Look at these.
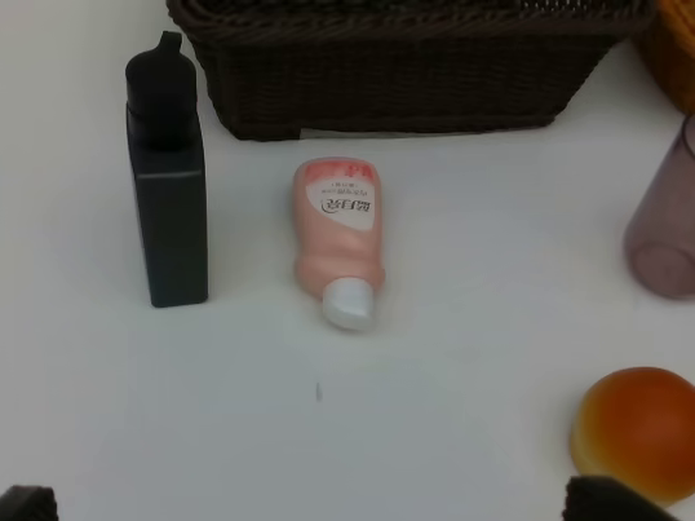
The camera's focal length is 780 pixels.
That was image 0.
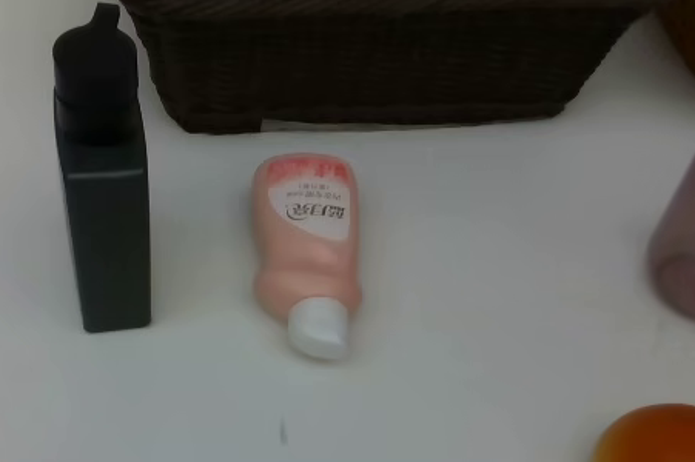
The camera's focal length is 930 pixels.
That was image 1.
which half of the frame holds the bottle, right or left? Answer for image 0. left
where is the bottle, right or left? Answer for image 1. left
